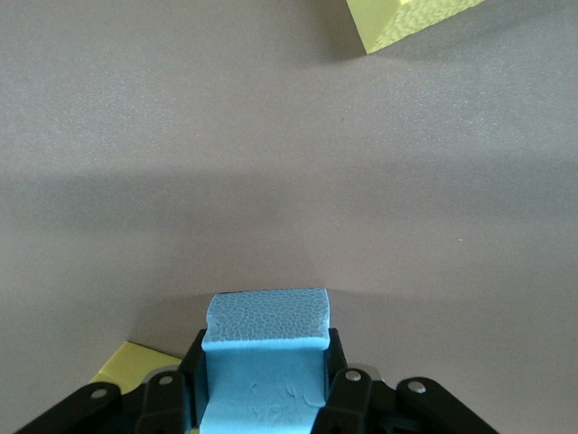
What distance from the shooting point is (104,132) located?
17.7cm

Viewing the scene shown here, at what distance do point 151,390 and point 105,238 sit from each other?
0.351 feet

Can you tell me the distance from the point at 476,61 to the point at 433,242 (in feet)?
0.30

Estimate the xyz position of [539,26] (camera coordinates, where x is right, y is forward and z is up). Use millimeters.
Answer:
(116, 162, 89)

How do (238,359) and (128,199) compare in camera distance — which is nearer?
(238,359)

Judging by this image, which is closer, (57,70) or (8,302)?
(57,70)

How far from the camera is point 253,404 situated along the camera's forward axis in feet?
0.43

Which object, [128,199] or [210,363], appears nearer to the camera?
[210,363]

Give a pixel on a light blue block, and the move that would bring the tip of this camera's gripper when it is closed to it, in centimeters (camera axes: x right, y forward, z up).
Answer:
[265, 348], offset (0.1, -3.1, 1.0)

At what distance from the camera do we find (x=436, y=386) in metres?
0.11

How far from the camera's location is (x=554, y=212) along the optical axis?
0.18 meters

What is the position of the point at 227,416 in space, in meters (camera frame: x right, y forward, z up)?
(-0.024, 0.133, -0.076)

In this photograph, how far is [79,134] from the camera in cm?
17.8

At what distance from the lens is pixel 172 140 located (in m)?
0.18

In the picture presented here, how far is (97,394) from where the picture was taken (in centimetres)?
10.5

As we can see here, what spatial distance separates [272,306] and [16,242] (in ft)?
0.49

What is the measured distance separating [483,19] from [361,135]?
0.08 metres

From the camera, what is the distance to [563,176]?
174mm
